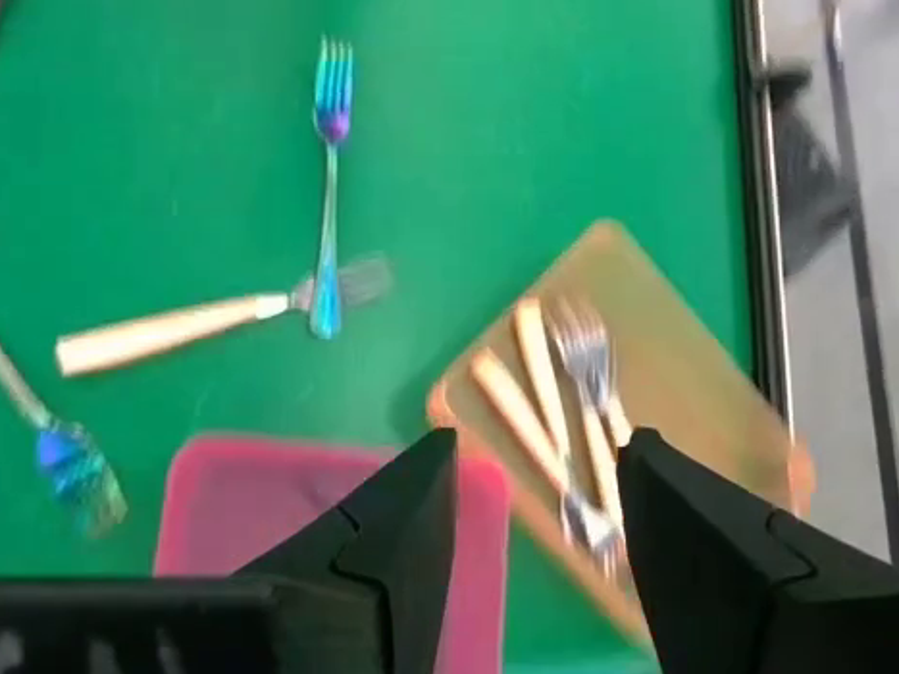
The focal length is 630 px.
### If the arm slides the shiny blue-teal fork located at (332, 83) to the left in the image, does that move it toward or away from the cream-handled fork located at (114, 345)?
toward

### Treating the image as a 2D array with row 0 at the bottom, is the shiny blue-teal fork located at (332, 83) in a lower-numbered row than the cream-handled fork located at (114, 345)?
no

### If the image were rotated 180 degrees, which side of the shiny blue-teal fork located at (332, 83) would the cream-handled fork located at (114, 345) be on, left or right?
right

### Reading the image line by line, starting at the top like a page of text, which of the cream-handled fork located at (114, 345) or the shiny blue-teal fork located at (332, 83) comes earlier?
the shiny blue-teal fork

